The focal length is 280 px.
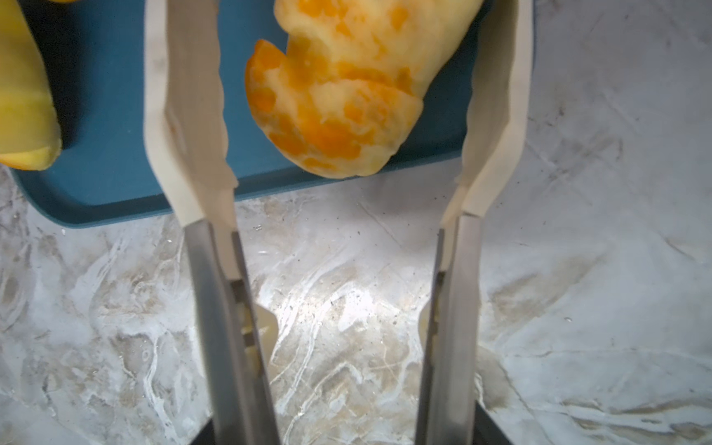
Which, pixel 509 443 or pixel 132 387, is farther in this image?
pixel 132 387

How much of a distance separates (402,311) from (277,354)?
83mm

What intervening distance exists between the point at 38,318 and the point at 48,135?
0.147 meters

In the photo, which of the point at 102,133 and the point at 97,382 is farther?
the point at 97,382

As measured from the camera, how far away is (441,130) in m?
0.127

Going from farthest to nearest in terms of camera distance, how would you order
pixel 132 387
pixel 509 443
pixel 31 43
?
pixel 132 387 → pixel 31 43 → pixel 509 443

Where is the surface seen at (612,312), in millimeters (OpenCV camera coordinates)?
(126, 41, 139)

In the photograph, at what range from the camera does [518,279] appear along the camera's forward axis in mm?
142

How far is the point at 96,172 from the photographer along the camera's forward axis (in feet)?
0.510

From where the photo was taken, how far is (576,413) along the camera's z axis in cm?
15.4

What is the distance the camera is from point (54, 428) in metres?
0.220

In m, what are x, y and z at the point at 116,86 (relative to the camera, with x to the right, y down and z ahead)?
(-0.124, -0.066, 0.140)

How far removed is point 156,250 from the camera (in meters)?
0.167

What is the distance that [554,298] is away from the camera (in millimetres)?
141

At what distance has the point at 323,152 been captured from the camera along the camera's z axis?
0.094 m

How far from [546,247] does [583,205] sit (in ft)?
0.077

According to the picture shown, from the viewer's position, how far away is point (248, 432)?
0.199ft

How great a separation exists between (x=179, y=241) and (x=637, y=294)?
24.3cm

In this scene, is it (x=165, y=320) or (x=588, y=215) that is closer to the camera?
(x=588, y=215)

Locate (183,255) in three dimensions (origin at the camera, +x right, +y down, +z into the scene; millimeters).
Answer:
(-104, 19, 165)

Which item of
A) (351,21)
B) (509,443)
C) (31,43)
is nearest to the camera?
(509,443)

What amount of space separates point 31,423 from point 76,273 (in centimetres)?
15.5

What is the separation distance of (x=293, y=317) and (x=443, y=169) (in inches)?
4.50
